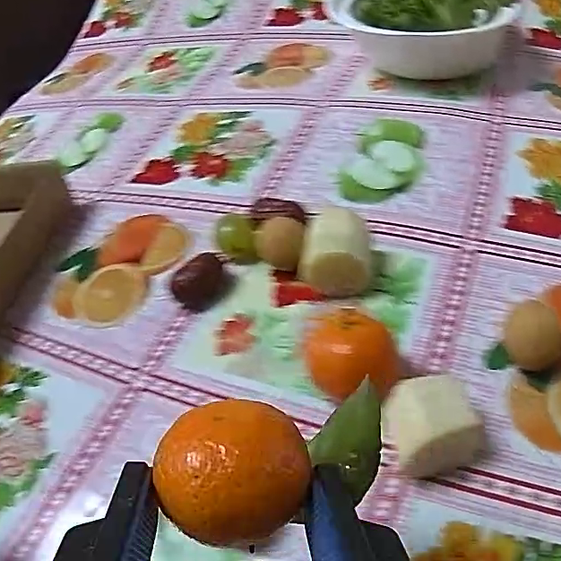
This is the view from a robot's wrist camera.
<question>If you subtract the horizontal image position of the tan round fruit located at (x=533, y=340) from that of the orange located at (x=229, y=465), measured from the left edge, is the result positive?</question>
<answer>no</answer>
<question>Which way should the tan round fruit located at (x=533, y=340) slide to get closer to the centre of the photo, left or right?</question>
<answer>left</answer>
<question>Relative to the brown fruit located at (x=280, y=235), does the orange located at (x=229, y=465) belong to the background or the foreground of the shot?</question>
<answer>the foreground</answer>
